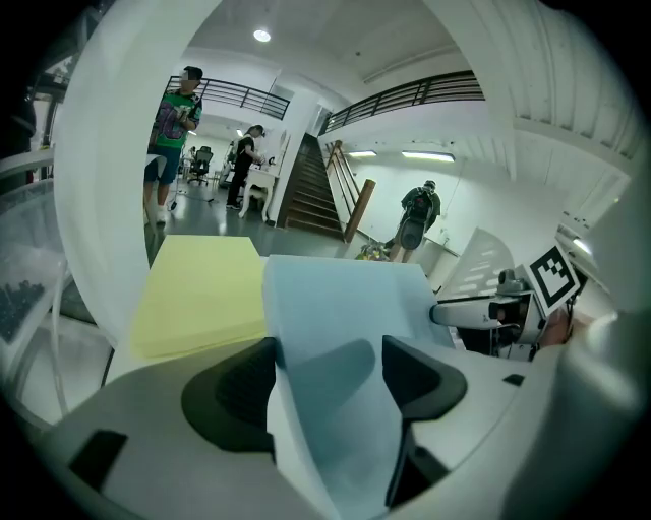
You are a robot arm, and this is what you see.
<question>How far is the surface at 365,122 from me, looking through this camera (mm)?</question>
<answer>2858 millimetres, roughly.</answer>
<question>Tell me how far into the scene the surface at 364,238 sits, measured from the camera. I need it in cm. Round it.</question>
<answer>I'd say 423 centimetres.</answer>
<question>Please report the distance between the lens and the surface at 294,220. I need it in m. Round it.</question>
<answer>Close to 2.56 metres.</answer>
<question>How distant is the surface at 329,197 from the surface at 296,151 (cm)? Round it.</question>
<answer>They're about 168 centimetres apart.</answer>
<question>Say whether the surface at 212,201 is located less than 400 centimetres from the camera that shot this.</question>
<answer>yep</answer>
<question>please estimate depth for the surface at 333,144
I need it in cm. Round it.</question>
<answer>The surface at 333,144 sits about 401 centimetres away.</answer>
